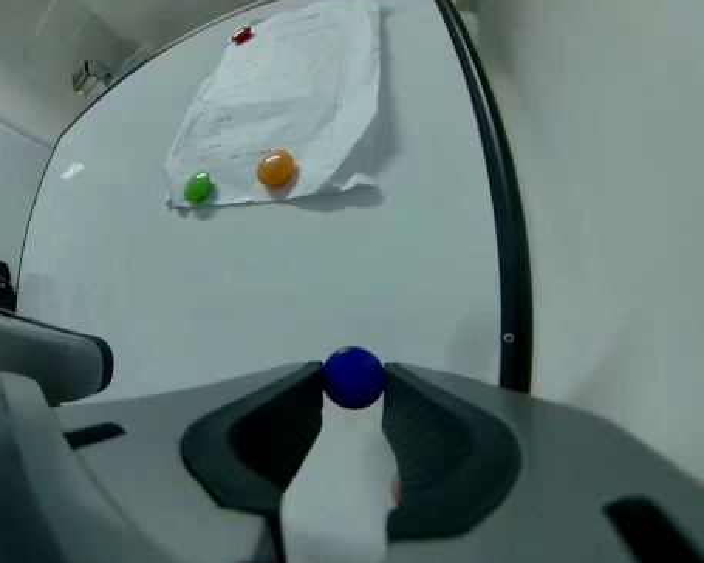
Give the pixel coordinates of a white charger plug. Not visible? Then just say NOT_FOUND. NOT_FOUND
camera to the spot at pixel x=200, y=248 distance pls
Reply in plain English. I'd estimate 165 mm.
